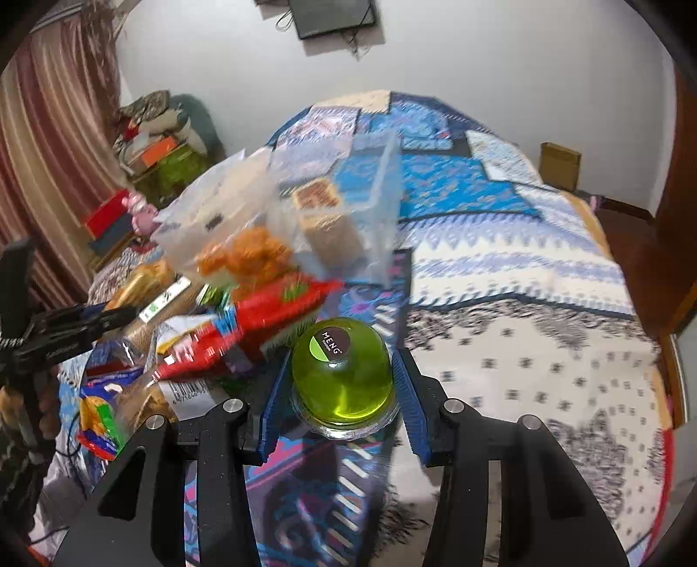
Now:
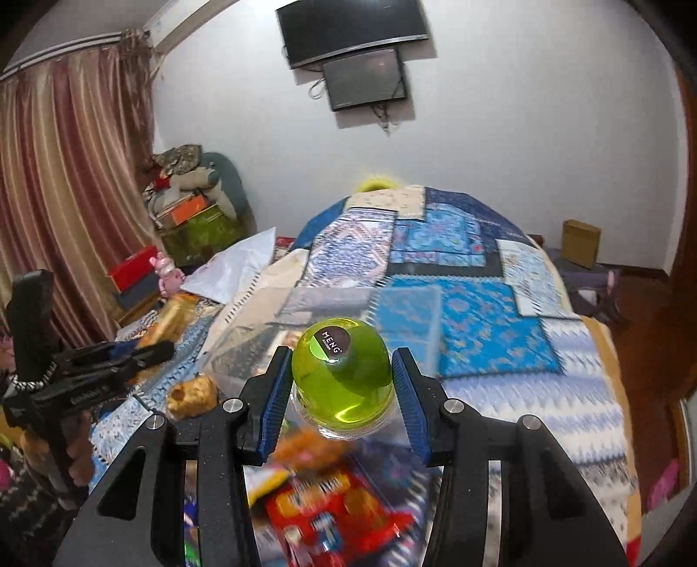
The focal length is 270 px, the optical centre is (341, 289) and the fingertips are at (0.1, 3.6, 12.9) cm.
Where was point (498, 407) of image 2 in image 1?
[473, 241]
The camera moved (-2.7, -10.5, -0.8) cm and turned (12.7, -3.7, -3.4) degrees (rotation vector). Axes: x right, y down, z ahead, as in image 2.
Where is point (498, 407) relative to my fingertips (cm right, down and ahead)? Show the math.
Same point in image 1: (473, 241)
Lens distortion: too large to triangulate
Depth by eye ≈ 21.7 cm
Right of the camera ≈ 15.7 cm
Down from the camera ≈ 11.8 cm
From the fingertips = (right, down, depth) - fingertips = (15.7, 11.8, 21.7) - (0.1, 3.6, 12.9) = (15.6, 8.2, 8.8) cm
Would the fingertips close on that exact spot? no
